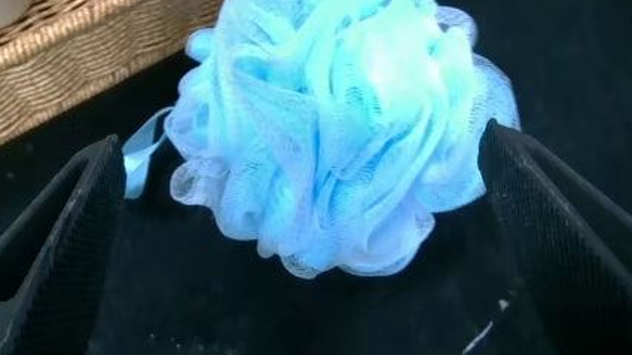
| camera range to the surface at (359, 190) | 7 in |
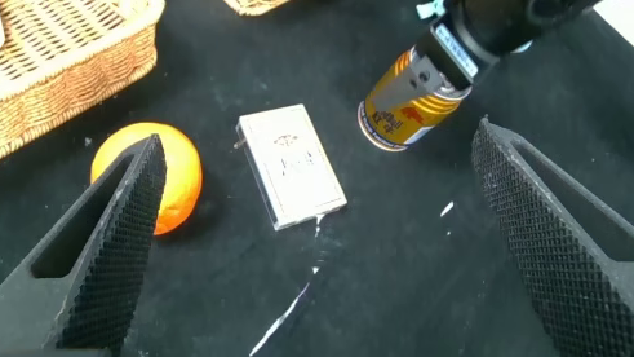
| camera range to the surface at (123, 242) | 4 in |
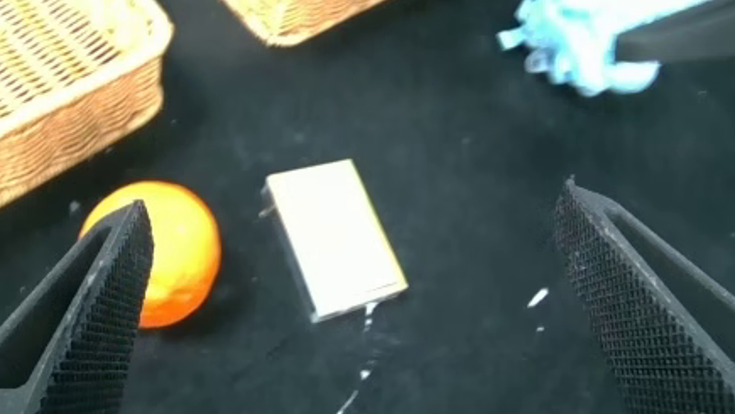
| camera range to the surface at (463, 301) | 15 in |
